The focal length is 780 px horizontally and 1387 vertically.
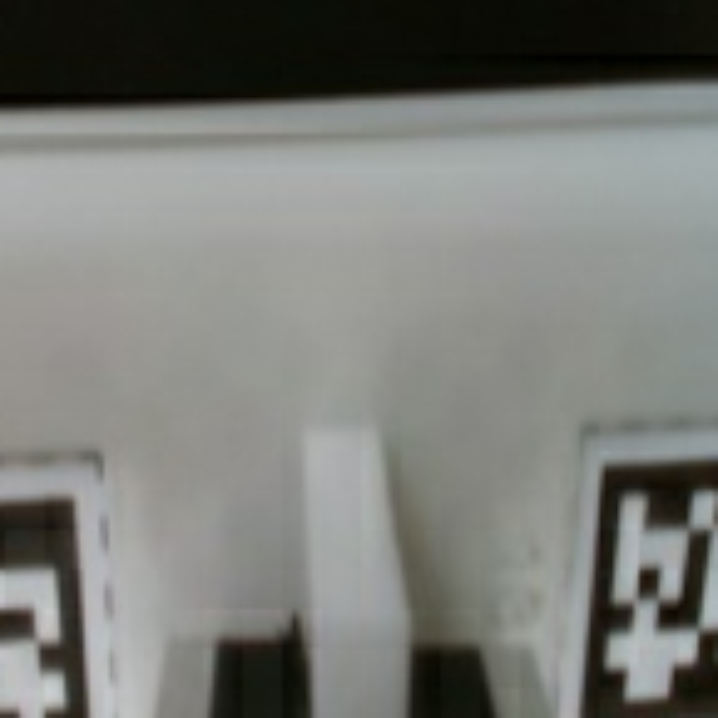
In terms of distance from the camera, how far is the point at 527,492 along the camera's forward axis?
117 millimetres

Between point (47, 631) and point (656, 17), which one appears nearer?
point (47, 631)

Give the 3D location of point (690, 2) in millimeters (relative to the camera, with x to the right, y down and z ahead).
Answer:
(55, -33, 134)

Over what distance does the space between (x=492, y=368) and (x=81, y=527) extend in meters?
0.059

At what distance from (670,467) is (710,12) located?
46mm

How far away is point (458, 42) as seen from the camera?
13.2cm

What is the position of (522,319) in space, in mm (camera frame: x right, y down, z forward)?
(22, -3, 109)

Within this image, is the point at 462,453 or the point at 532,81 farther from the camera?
the point at 532,81

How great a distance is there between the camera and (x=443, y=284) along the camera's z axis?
107mm

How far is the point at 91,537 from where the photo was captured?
11.0 centimetres

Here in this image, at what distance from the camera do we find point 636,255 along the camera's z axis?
10.9cm

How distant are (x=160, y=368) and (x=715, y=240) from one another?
7.5cm

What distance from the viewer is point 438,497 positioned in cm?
11.5

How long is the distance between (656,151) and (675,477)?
0.029 m

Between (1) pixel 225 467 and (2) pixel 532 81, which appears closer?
(1) pixel 225 467

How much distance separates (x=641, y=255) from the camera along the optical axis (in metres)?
0.109

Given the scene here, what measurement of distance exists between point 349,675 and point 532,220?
1.63 inches

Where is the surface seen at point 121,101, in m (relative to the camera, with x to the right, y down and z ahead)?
(-0.040, -0.024, 0.128)

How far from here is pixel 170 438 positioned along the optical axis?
0.108 m

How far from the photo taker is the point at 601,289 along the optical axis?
10.9cm
